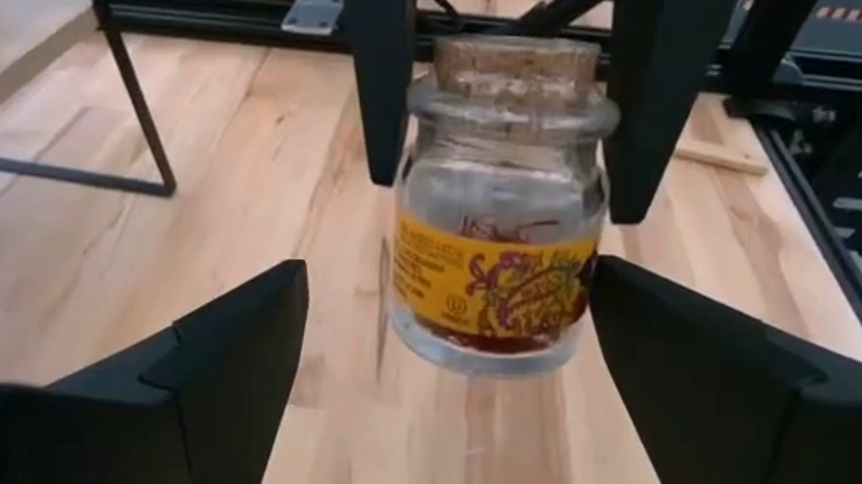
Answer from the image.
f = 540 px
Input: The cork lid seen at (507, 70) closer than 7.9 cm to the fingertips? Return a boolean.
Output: True
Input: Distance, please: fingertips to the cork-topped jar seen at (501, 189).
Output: 1.2 in.
